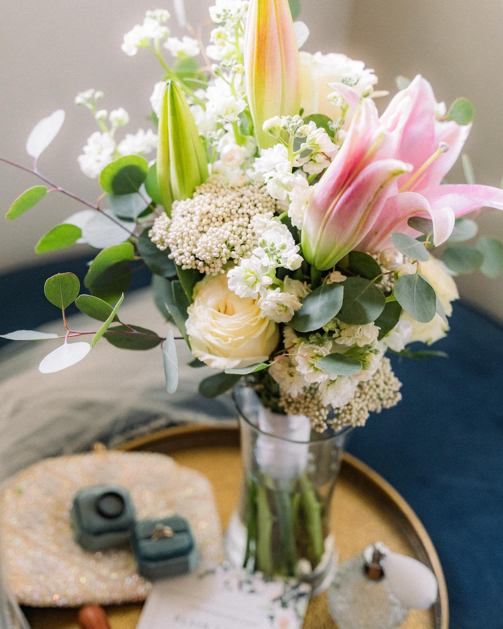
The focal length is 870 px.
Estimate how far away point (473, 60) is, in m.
1.094
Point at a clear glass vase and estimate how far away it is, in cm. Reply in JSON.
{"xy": [283, 493], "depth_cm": 82.5}
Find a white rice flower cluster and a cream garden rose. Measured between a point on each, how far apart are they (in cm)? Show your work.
White rice flower cluster: pixel (213, 226), depth ~ 63.4 cm
Cream garden rose: pixel (228, 327), depth ~ 63.3 cm
Difference in the image plane ~ 7.4 cm
Depth difference = 63.4 - 63.3 = 0.1 cm
Distance = sqrt(difference in the image plane**2 + depth difference**2) = sqrt(7.4**2 + 0.1**2) = 7.4 cm
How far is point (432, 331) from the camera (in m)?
0.707
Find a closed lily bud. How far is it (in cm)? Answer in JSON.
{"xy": [179, 150], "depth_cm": 65.6}
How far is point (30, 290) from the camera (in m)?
1.058
